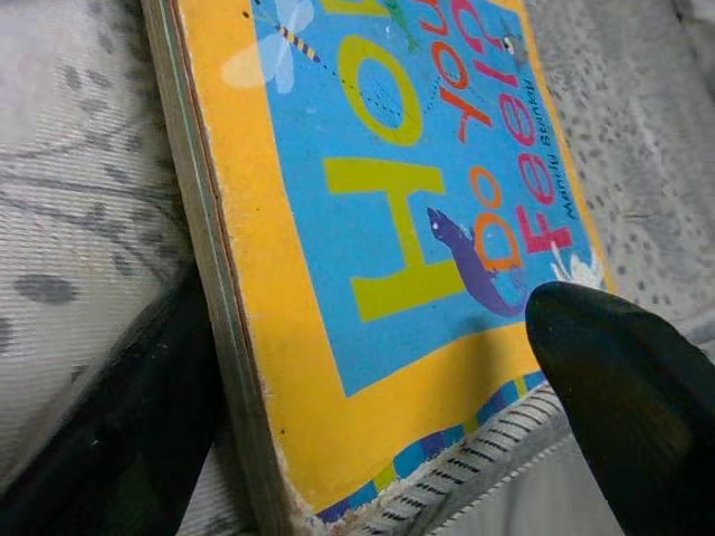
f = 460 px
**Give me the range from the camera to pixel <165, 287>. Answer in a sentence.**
The camera is 0.085 metres from pixel <165, 287>.

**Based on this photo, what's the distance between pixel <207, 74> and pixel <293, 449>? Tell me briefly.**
Roughly 0.066 metres in a straight line.

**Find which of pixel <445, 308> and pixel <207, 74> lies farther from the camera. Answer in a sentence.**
That would be pixel <445, 308>.

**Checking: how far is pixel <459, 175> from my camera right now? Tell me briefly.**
0.126 metres.

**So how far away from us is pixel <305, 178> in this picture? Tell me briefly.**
Around 0.088 metres.

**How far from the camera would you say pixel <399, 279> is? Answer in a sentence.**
I'd say 0.098 metres.

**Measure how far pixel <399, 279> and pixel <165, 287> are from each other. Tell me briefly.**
approx 0.047 metres

